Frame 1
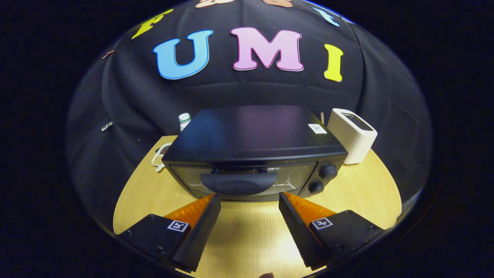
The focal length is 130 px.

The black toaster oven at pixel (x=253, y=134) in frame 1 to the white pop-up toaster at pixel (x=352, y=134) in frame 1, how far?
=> roughly 35.6 cm
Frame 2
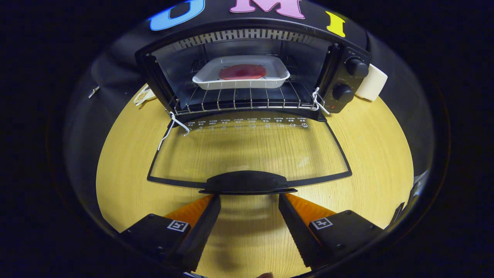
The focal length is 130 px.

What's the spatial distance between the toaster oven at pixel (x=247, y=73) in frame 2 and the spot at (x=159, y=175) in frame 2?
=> roughly 25.0 cm
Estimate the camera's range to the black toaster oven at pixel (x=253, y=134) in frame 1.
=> roughly 22.6 cm
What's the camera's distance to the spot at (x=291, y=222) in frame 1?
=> roughly 9.4 cm
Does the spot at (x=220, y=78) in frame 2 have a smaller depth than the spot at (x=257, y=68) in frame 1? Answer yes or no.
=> yes
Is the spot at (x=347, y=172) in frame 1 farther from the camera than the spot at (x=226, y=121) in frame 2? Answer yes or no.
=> yes
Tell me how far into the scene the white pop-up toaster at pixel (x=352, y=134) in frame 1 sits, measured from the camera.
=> roughly 32.5 cm
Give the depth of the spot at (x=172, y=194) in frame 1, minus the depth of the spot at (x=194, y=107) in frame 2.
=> 12.5 cm
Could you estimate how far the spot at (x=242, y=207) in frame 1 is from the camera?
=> roughly 28.4 cm
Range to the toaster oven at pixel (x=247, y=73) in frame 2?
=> roughly 18.0 cm
